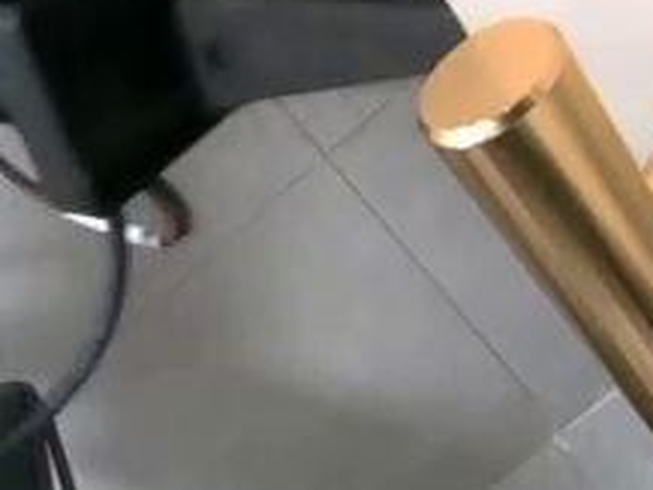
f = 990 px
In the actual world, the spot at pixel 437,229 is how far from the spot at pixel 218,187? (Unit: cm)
16.6cm.

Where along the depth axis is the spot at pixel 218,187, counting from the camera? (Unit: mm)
696mm.

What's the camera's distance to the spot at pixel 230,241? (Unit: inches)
28.2in.

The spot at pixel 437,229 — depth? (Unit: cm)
73.8cm.

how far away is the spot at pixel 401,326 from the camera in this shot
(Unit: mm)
783mm.

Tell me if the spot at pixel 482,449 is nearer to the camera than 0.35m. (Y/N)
N.

